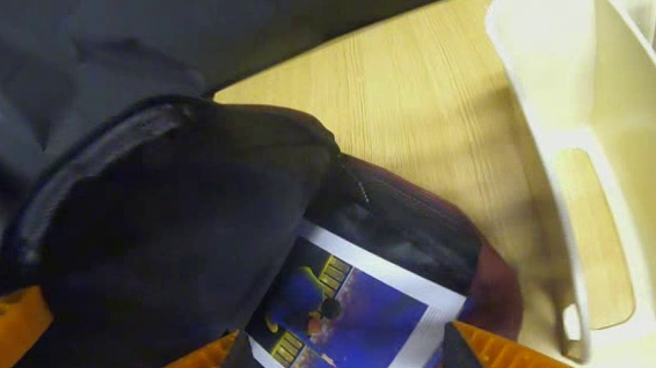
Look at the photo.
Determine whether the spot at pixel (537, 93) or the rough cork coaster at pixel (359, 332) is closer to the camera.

The camera can't see the rough cork coaster from here.

Using depth, how far is the table at pixel (420, 92) from the spot at pixel (549, 0)?

About 252 mm.

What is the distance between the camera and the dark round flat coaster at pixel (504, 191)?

I don't see any dark round flat coaster in this image.

